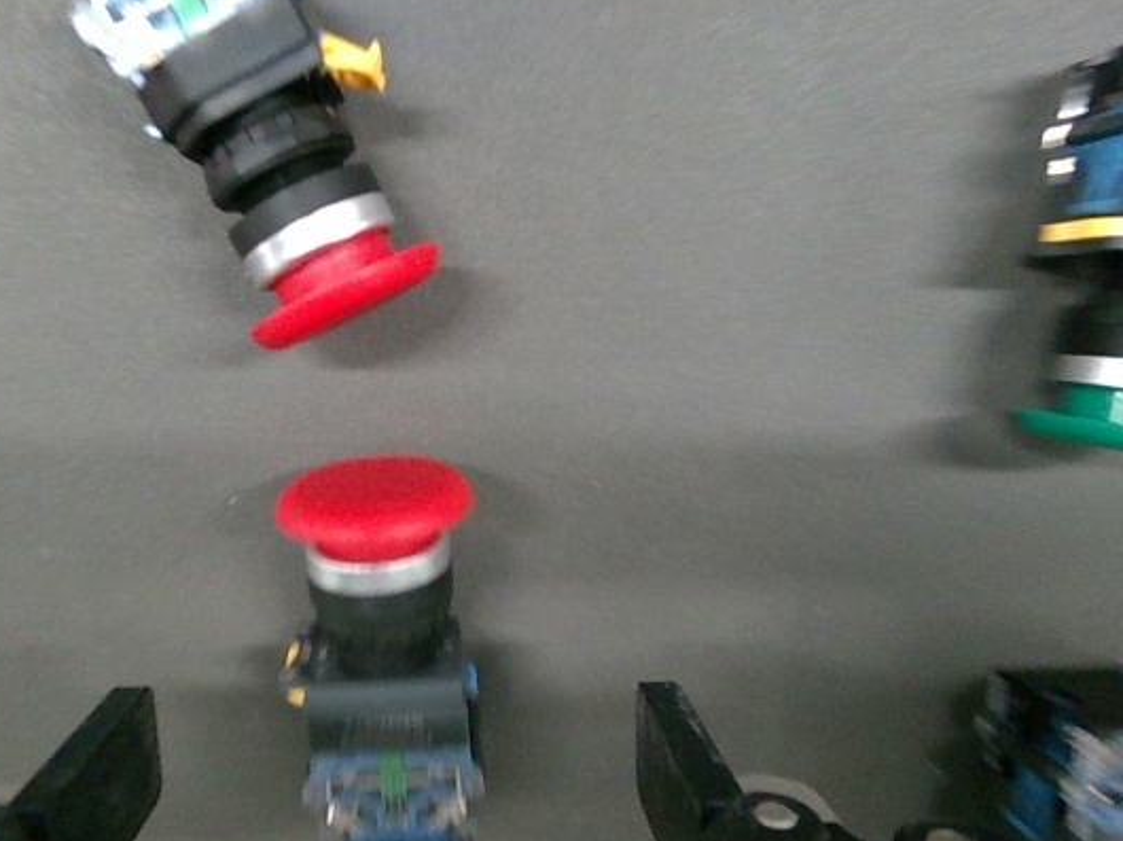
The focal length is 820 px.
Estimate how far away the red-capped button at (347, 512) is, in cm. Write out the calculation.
True size ≈ 3.8 cm
Opposite edges: (276, 518), (472, 502)
Size in the image = √((472 − 276)² + (518 − 502)²) = 197 px
Depth = focal length × true size / size in the image = 820 × 3.8 / 197 = 15.8 cm
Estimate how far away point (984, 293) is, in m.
0.18
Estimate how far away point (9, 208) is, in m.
0.17
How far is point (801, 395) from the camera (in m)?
0.18
